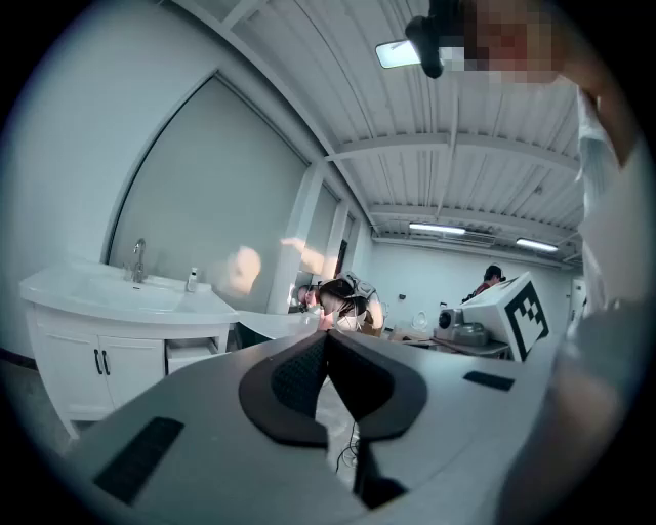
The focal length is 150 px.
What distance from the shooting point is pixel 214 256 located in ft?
3.635

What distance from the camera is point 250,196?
51.70 inches

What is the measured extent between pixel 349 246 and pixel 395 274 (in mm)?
1669

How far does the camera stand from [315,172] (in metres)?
1.847

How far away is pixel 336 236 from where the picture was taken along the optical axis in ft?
8.718

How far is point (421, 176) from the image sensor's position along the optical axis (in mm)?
2018

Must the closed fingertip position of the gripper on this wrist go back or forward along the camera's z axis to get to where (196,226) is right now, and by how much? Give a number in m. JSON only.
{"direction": "forward", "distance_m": 0.835}

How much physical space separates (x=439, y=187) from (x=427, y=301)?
2.766 metres

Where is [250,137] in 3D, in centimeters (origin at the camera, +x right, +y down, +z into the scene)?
(-72.3, -115.8, 115.8)

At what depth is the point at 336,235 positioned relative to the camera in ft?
8.734

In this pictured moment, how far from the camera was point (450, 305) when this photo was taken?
3.187 m

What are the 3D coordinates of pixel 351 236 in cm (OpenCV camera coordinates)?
(54.0, -51.7, 338.9)

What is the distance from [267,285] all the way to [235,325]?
75.2 centimetres

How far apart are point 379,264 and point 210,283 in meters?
3.985

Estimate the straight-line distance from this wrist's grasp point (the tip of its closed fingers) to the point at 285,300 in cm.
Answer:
171.8

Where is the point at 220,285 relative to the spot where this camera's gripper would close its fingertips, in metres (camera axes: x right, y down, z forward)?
(-0.922, 0.172, 1.067)

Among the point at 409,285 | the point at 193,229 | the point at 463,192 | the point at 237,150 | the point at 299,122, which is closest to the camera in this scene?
the point at 193,229

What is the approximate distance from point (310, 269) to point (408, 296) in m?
2.884

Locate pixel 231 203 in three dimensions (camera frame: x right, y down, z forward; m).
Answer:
(-0.819, -0.481, 1.163)

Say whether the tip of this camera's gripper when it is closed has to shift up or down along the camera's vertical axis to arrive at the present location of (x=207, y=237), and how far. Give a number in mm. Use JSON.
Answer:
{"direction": "up", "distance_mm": 228}

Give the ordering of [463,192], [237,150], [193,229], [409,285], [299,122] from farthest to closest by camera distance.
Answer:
[409,285] → [463,192] → [299,122] → [237,150] → [193,229]

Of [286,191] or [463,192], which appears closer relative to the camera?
[286,191]

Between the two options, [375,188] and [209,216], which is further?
[375,188]

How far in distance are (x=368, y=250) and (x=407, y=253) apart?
3.598 ft

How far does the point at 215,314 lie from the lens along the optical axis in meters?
0.603

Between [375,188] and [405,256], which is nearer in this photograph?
[375,188]

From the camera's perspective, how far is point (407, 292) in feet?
12.312
